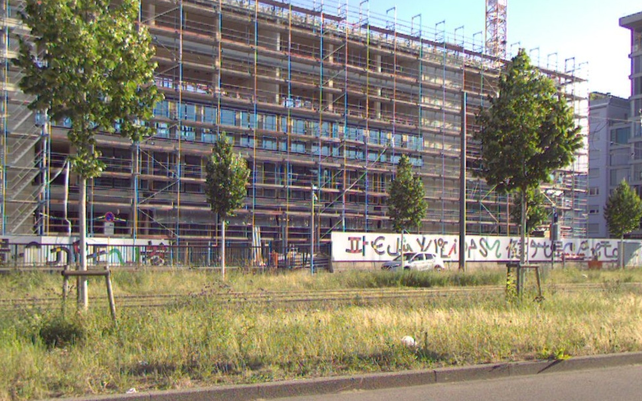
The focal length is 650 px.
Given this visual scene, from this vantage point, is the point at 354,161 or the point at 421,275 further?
the point at 354,161

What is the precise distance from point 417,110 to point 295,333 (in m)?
55.9

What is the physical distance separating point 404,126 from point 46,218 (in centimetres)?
3252

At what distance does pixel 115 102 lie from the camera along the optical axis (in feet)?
30.8

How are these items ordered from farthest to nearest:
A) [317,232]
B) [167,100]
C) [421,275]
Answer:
[317,232]
[167,100]
[421,275]

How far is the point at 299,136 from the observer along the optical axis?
55043 millimetres

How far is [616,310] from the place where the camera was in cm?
1123

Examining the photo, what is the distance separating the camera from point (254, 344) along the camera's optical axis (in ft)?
26.1

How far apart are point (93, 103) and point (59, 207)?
4149 cm

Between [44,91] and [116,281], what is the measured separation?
14362 millimetres

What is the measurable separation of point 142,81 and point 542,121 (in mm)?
8811

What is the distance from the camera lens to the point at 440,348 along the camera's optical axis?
792cm

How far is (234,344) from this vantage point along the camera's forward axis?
7.96 meters

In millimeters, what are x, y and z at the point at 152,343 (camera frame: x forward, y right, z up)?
(7696, -2032, -1660)

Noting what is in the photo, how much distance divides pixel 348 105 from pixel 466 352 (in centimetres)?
5156

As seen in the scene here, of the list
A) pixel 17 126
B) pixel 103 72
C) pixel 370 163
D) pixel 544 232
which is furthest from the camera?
pixel 544 232

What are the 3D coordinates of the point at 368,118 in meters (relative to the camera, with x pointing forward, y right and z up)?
(57.56, 4.05, 6.84)

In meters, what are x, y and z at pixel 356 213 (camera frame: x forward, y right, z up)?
(57.17, 3.06, -1.10)

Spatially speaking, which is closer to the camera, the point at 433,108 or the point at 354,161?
the point at 354,161

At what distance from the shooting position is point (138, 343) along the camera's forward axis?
8.15 m

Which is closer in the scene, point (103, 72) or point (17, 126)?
point (103, 72)

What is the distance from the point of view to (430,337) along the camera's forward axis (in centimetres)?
874

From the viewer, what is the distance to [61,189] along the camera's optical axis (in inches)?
1693
